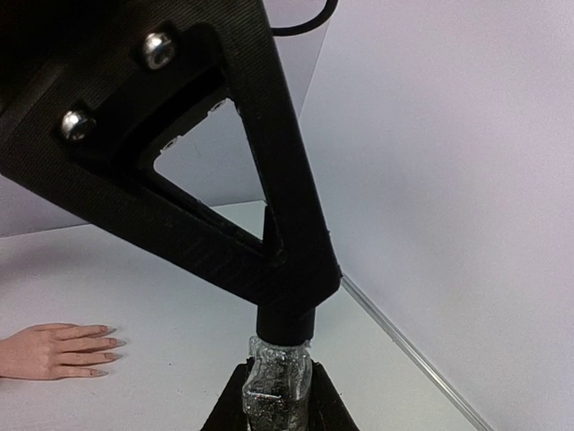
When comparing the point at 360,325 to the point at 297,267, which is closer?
the point at 297,267

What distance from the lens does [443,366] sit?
0.483 m

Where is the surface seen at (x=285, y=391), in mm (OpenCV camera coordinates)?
(1, 45, 70)

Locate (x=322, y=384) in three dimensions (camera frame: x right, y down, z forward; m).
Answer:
(0.012, 0.048, 0.078)

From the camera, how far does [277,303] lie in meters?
0.072

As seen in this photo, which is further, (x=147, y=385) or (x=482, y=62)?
(x=482, y=62)

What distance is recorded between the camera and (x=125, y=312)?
0.421m

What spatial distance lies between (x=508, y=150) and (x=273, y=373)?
0.473 meters

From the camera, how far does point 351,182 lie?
2.065 feet

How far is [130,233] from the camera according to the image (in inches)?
2.42

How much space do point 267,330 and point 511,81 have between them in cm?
49.5

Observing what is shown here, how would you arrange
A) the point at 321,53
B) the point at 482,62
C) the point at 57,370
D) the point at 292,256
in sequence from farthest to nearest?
1. the point at 321,53
2. the point at 482,62
3. the point at 57,370
4. the point at 292,256

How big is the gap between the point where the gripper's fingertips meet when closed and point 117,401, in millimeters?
351

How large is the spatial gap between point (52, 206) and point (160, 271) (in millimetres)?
263

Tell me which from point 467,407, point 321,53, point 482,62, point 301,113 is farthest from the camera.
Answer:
point 301,113

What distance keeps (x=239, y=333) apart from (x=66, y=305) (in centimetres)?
27.9

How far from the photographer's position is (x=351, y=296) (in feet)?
1.974

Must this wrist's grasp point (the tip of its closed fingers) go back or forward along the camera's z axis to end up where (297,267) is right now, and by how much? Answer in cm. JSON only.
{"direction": "back", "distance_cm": 2.4}

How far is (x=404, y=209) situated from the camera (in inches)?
21.06

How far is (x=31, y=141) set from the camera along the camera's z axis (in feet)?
0.154

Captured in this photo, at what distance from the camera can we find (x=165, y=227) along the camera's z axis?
64 millimetres

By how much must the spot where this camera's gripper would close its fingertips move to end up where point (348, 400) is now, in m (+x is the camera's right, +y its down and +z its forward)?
(0.100, 0.227, 0.308)

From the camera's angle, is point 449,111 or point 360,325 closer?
point 449,111

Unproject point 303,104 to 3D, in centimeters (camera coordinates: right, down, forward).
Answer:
(5.5, -26.7, 70.9)

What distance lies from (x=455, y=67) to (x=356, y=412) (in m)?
0.562

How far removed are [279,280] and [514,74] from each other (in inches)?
19.43

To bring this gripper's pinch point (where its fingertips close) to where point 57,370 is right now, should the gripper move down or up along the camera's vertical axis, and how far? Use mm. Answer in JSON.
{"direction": "down", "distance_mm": 143}
